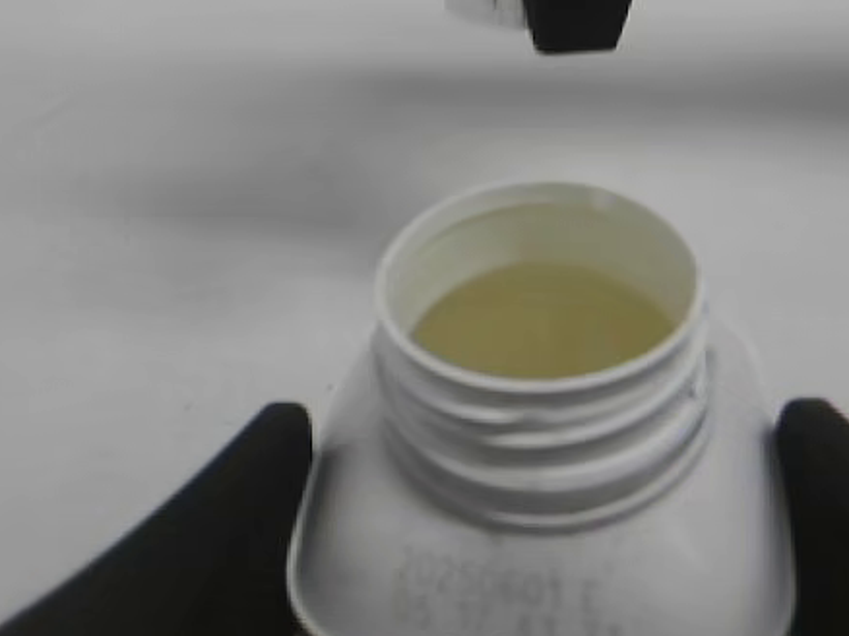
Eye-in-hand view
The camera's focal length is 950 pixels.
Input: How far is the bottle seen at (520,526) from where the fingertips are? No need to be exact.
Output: 3 cm, roughly.
